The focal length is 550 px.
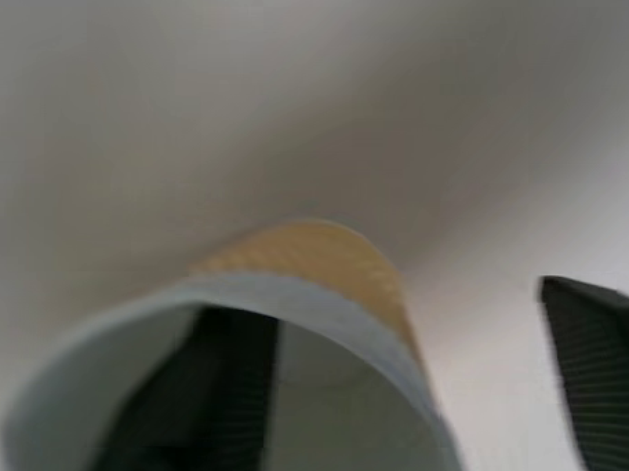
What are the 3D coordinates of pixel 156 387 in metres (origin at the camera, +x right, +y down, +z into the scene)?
(-0.018, 0.018, 0.064)

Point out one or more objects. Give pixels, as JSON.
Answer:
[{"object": "cup", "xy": [324, 332]}]

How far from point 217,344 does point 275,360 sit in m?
0.021

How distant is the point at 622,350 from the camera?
0.225ft

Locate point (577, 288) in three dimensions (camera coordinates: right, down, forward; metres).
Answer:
(0.044, 0.009, 0.087)

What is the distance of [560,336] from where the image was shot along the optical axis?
0.090 m

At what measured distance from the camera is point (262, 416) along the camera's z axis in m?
0.078

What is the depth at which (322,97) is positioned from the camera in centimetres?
14.4

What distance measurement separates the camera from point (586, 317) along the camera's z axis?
0.260 feet

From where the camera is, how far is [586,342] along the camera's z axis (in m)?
0.079

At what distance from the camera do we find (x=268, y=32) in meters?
0.141

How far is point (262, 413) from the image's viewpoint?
7.8cm
